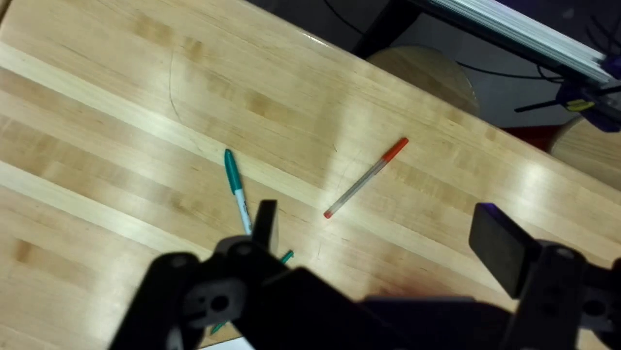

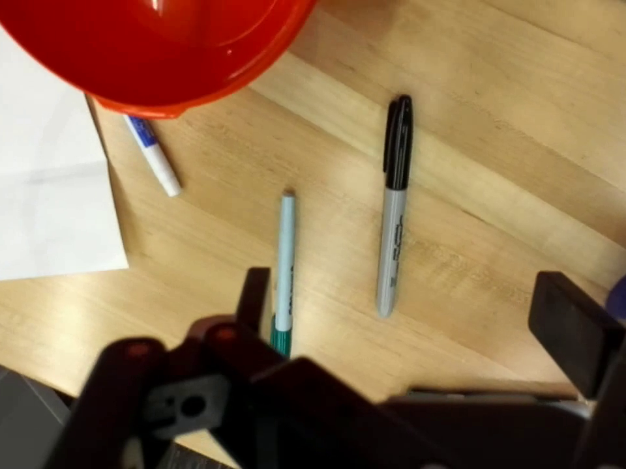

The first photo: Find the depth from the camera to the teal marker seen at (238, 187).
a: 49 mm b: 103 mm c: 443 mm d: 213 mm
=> c
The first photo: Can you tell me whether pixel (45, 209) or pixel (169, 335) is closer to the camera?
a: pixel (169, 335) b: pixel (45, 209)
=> a
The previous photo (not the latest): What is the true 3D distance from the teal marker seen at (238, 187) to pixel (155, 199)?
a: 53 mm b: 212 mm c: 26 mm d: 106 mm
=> d
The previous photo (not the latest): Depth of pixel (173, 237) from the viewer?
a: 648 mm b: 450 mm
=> b
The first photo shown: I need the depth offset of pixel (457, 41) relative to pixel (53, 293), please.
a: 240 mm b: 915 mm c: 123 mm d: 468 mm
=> b
